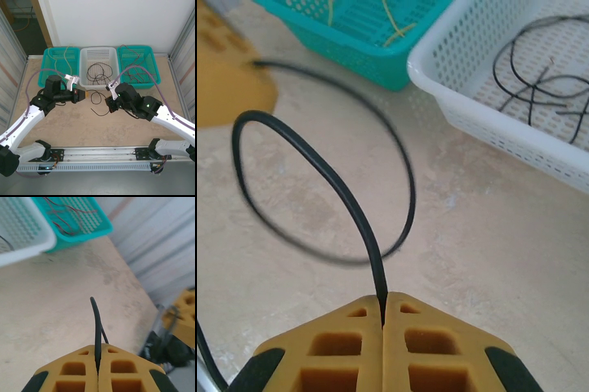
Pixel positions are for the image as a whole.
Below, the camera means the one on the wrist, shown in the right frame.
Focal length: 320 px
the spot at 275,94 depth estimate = 13.1 cm
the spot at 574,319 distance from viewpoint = 30.7 cm
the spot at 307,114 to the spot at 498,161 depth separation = 6.8 cm
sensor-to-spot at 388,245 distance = 35.9 cm
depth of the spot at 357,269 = 35.3 cm
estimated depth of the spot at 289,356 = 6.1 cm
